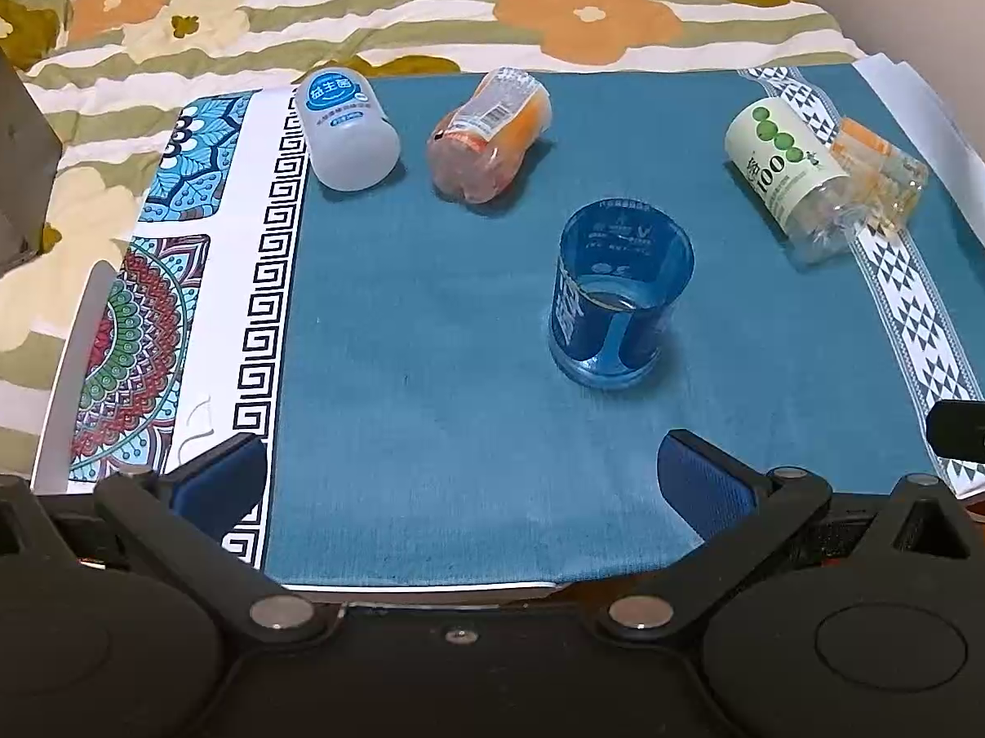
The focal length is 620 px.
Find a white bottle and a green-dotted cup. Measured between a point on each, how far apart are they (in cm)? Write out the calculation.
White bottle: at (347, 129), depth ≈ 37.5 cm
Green-dotted cup: at (787, 169), depth ≈ 35.7 cm
Gap in the image plane ≈ 28.6 cm
Depth gap = 37.5 − 35.7 = 1.8 cm
Total distance = √(gap in the image plane² + depth gap²) = √(28.6² + 1.8²) = 28.7 cm
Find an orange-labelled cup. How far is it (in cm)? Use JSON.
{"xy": [491, 131], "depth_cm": 36.7}
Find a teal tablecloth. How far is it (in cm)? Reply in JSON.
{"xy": [441, 401], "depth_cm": 33.3}
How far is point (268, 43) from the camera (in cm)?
86.7
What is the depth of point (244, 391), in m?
0.34
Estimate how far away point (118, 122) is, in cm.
77.7
